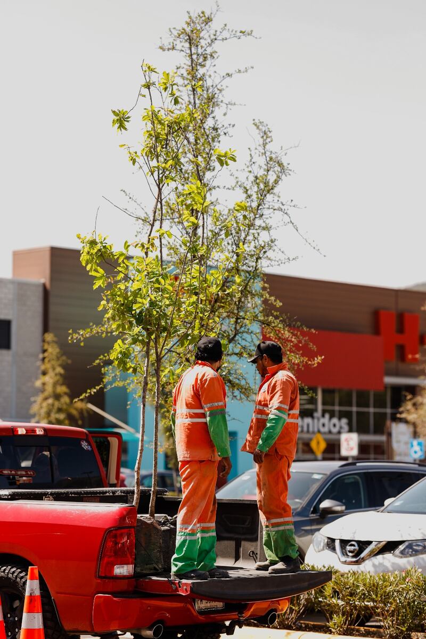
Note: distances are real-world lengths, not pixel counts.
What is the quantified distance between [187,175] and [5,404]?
32.5 m

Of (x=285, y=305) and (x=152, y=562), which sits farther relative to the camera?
(x=285, y=305)

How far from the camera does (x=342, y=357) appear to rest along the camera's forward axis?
47.5 m

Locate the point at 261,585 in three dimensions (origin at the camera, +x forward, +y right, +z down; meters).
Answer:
(7.04, 0.34, 1.88)

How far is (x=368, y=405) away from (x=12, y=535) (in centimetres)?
4568

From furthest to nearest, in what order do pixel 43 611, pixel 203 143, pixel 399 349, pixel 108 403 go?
pixel 399 349 → pixel 108 403 → pixel 203 143 → pixel 43 611

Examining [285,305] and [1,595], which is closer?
[1,595]

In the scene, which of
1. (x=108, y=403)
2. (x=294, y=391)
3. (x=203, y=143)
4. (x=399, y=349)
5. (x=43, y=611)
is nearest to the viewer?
(x=43, y=611)

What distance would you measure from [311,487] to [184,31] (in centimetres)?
636

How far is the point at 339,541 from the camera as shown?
1020 cm

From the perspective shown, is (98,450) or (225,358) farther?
(225,358)

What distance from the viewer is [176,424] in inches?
286

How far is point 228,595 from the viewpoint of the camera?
22.1 ft

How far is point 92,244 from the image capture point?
8211 millimetres

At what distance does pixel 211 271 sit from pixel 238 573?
274 centimetres

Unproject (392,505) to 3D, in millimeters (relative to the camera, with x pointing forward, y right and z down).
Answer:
(10781, 1944, 2007)

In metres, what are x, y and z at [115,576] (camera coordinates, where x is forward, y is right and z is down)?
(6.50, -0.63, 1.68)

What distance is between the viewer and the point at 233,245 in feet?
44.0

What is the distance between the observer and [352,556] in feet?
32.7

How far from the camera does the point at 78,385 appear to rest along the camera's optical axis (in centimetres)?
4472

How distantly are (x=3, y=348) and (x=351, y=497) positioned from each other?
33.4 metres

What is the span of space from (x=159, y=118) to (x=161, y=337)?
1923 mm

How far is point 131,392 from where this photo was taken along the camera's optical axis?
1592 inches
